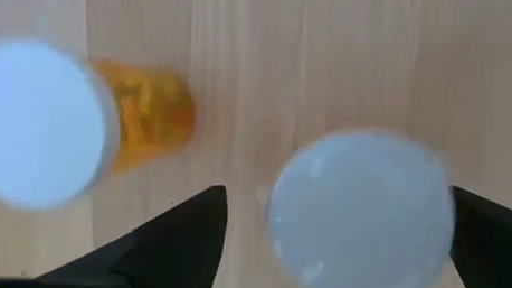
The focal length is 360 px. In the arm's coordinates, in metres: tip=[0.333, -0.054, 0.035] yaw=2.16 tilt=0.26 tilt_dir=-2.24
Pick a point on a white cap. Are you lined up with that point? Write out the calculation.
White cap: at (34, 123)
Where the gripper would land: (335, 203)
Offset right in the image ~ -0.078 m
Offset up in the image ~ 0.026 m
Image right, in the arm's axes = (cos(yaw), sin(yaw)) = (cos(2.16), sin(2.16)) = (-0.556, 0.831)
Image up, in the arm's axes = (-sin(yaw), cos(yaw)) = (-0.831, -0.556)
Move = offset right * image right + offset up * image up = -0.078 * (-0.556, 0.831) + 0.026 * (-0.831, -0.556) = (0.022, -0.079) m
Goal = tip + move = (0.333, -0.054) + (0.022, -0.079) = (0.355, -0.133) m
Distance to move = sqrt(0.022**2 + (-0.079)**2) = 0.082 m
Lined up (within 0.02 m)? 0.082 >= 0.02, so no
